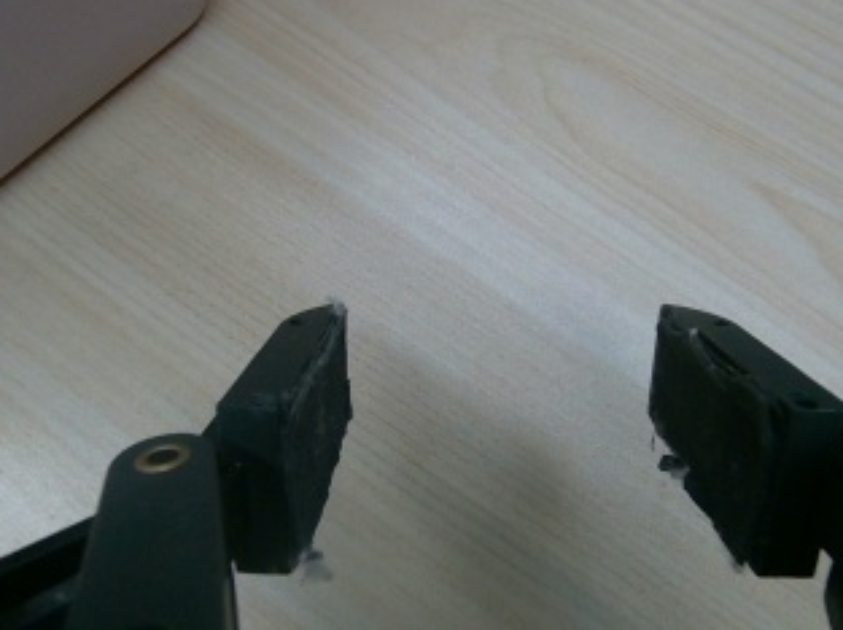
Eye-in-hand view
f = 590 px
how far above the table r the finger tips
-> 0.9 in
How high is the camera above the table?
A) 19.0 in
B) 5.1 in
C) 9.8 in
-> B) 5.1 in
